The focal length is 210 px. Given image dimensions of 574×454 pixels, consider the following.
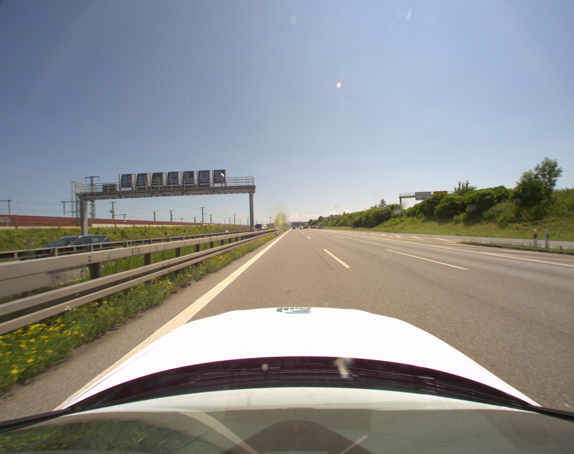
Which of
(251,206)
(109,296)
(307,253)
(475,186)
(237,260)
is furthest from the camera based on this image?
(475,186)

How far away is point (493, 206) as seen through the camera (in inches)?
1157

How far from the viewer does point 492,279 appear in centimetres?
566

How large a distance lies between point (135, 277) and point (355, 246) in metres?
13.2

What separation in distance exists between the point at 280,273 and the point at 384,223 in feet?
179

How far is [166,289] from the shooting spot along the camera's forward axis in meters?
4.52

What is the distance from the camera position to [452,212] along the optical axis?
36411 millimetres

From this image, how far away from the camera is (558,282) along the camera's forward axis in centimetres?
525

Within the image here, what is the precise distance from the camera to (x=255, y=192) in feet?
81.1

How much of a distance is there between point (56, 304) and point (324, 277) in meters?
5.27

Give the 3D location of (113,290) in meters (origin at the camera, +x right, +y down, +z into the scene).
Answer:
(-3.02, 1.09, 3.65)

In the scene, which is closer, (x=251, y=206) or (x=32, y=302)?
(x=32, y=302)

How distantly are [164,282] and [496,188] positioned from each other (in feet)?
144

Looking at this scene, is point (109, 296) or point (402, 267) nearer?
point (109, 296)

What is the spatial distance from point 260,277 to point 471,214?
38563mm

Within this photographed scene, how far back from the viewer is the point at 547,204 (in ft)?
77.6

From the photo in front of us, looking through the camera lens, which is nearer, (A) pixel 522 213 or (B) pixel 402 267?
(B) pixel 402 267

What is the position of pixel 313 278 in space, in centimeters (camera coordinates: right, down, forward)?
(64, 148, 609)

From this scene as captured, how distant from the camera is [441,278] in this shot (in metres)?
5.78

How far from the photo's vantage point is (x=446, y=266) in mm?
7390

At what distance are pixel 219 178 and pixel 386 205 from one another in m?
59.4

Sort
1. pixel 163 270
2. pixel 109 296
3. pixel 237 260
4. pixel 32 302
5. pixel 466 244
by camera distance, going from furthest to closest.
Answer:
pixel 466 244
pixel 237 260
pixel 163 270
pixel 109 296
pixel 32 302

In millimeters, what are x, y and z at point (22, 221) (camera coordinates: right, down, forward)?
(-36282, -533, 28978)
